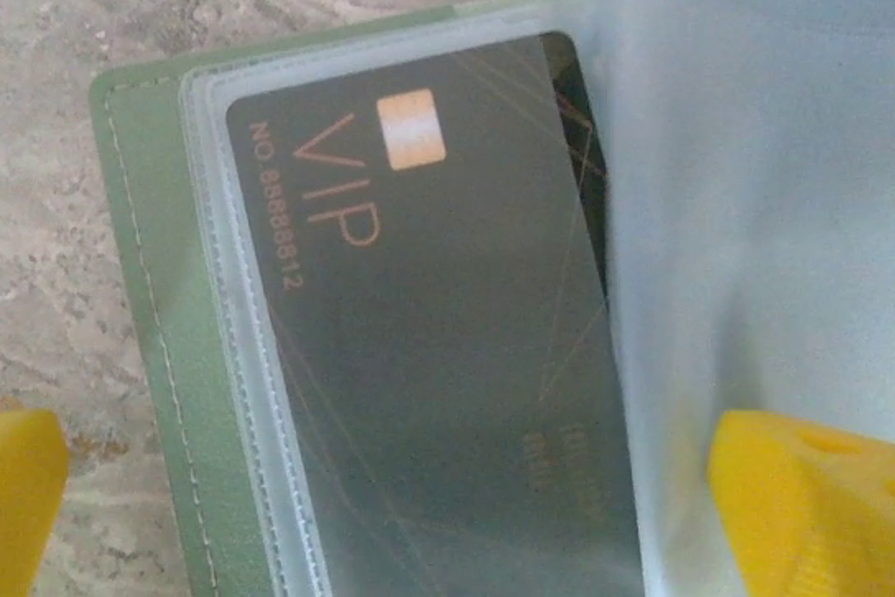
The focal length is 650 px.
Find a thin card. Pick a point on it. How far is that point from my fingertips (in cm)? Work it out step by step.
Where the fingertips would meet: pixel (385, 447), depth ~ 9.3 cm
Thin card: pixel (425, 257), depth ~ 9.5 cm
Forward = object depth - fingertip depth = 9.5 - 9.3 = 0.2 cm
Right of the fingertips ~ 0.6 cm
Down from the fingertips ~ -2.7 cm
Straight-line distance = sqrt(forward**2 + right**2 + down**2) = sqrt(0.2**2 + 0.6**2 + (-2.7)**2) = 2.8 cm
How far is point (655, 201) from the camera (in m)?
0.09
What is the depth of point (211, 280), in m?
0.10
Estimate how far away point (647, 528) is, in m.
0.09
